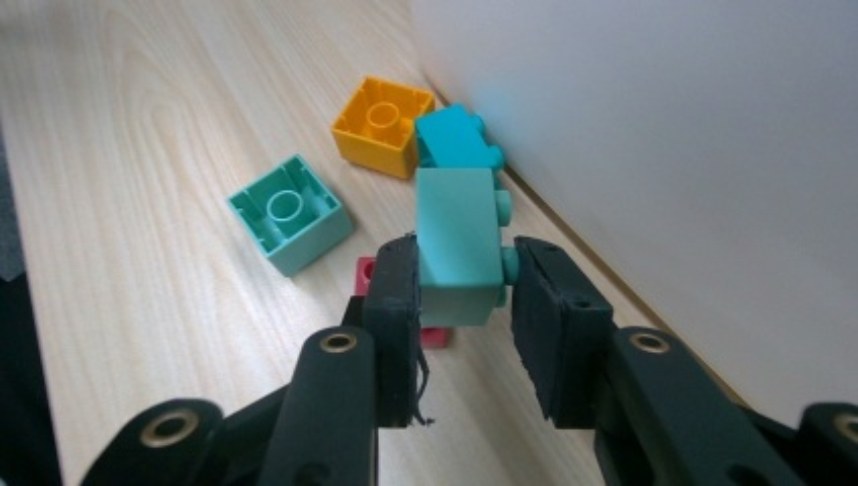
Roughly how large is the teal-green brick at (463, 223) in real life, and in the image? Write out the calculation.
True size ~ 3.4 cm
Endpoints: (463, 169), (463, 325)
Size in pixels = 325 - 169 = 156 px
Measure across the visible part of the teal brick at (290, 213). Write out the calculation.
True size ~ 3.6 cm
Endpoints: (265, 177), (320, 255)
Size in pixels = sqrt((320 - 265)**2 + (255 - 177)**2) = 95 px
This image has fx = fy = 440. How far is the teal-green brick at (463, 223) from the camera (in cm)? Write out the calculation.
Distance from the camera = focal length * true size / size in pixels = 440 * 3.4 / 156 = 9.6 cm
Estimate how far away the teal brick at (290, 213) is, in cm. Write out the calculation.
Distance from the camera = focal length * true size / size in pixels = 440 * 3.6 / 95 = 16.7 cm
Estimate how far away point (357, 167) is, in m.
0.191
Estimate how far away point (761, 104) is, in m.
0.073
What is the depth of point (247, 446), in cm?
5.9
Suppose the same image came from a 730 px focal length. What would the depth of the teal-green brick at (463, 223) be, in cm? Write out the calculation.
Distance from the camera = focal length * true size / size in pixels = 730 * 3.4 / 156 = 15.9 cm
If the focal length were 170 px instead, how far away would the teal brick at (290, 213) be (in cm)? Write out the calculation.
Distance from the camera = focal length * true size / size in pixels = 170 * 3.6 / 95 = 6.4 cm
